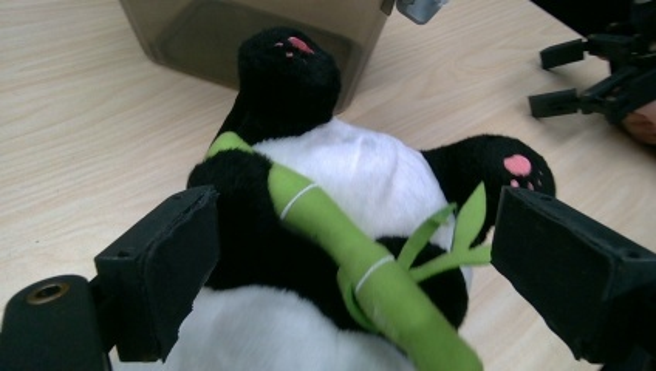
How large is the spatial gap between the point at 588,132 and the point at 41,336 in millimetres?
442

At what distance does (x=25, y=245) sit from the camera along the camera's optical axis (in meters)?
0.205

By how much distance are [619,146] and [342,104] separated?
0.967 feet

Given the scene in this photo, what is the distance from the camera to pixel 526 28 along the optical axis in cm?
43.9

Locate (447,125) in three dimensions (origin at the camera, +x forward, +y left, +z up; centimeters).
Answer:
(32.0, -11.4, 5.7)

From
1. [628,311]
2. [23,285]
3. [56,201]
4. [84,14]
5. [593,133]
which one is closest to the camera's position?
[628,311]

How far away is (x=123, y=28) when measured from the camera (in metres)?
0.318

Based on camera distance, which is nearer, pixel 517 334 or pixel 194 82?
pixel 517 334

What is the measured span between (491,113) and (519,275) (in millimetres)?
297

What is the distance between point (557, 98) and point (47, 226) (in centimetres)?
42.6

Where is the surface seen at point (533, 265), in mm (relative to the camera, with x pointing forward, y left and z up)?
(80, -49, -19)

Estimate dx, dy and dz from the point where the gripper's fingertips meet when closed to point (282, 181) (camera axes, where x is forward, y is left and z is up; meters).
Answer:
(0.038, 0.030, 0.009)

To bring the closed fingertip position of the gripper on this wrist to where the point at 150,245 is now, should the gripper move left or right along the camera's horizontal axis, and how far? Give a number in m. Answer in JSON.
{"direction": "left", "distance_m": 0.044}

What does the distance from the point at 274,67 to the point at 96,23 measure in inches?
10.17

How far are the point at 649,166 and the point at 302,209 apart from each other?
38.2 cm

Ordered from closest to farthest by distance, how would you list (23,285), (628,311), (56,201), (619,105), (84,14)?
(628,311) → (23,285) → (56,201) → (619,105) → (84,14)

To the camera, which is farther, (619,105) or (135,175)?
(619,105)

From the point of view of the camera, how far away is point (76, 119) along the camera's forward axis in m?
0.257

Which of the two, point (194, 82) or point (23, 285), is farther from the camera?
point (194, 82)

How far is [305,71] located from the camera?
174 millimetres

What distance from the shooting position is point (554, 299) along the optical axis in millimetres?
73

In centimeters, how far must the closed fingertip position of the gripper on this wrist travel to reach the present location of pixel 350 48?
16.3

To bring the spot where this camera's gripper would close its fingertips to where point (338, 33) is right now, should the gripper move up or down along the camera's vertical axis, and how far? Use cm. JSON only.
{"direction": "up", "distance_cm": 11.1}

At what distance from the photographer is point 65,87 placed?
272 millimetres

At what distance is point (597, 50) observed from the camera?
345 millimetres

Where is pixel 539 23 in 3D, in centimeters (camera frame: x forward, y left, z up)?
(45.0, -28.5, 21.9)

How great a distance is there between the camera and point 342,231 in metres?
0.142
